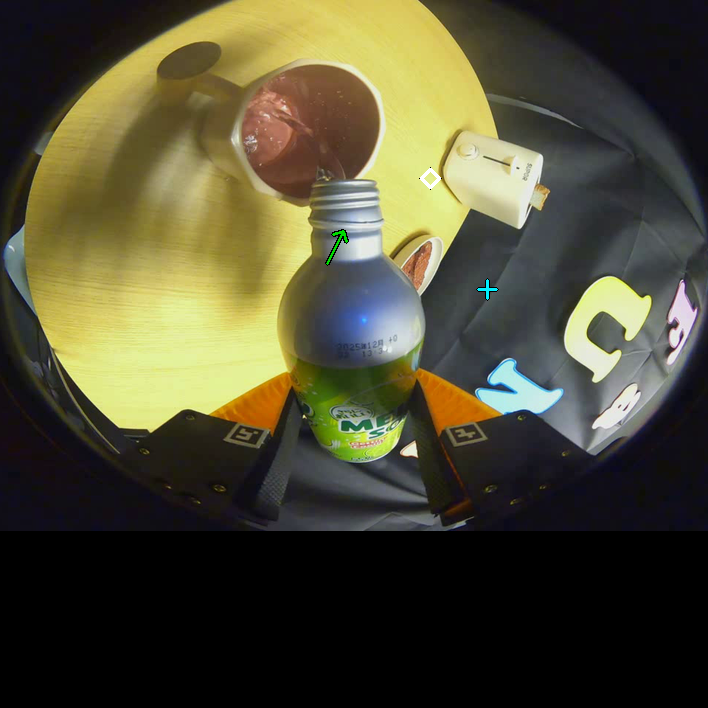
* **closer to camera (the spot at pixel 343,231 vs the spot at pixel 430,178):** the spot at pixel 343,231
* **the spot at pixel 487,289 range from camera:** 62.0 cm
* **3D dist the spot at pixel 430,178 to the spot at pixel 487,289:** 40.9 cm
